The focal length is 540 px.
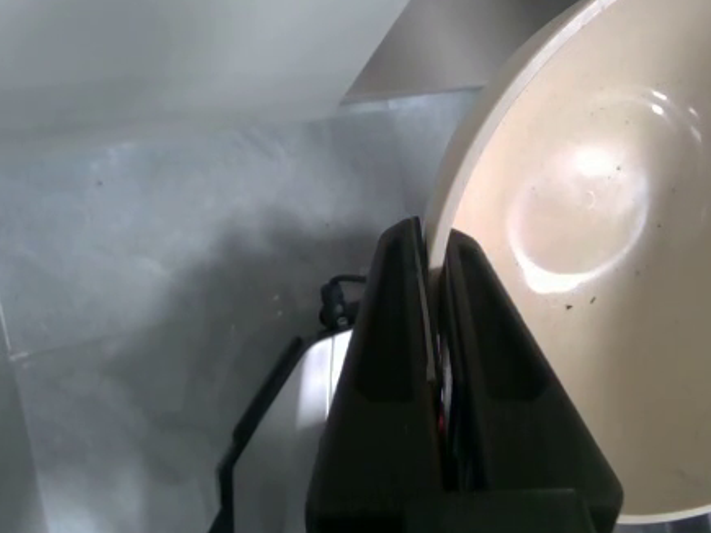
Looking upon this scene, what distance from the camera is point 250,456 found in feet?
1.80

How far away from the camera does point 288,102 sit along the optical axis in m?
0.58

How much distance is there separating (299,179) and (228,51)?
399 millimetres

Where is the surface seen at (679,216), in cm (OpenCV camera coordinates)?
(13.2, -2.0, 20.8)

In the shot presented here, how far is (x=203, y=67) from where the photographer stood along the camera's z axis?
16.75 inches

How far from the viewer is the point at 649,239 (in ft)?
0.68

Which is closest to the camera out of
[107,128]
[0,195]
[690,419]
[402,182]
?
[690,419]

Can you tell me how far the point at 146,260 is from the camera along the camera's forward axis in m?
0.74

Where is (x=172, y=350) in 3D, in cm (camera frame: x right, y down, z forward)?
(-25.2, 11.7, 75.4)

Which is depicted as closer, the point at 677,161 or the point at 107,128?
the point at 677,161

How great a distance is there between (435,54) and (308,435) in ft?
1.72

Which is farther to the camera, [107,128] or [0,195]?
[0,195]

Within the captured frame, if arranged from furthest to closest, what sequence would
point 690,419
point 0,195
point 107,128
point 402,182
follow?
1. point 402,182
2. point 0,195
3. point 107,128
4. point 690,419

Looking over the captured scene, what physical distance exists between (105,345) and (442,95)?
24.69 inches

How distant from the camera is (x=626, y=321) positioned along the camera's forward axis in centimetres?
20.8

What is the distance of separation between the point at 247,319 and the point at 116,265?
0.19m

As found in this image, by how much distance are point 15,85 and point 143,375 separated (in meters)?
0.45

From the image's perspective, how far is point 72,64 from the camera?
1.223ft

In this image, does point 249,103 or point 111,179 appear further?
point 111,179

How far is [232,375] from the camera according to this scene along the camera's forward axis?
77.6cm

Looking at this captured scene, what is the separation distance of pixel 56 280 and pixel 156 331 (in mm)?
140

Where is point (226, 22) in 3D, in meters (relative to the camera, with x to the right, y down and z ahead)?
(-0.084, -0.160, 0.353)

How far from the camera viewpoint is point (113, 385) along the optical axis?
734 millimetres
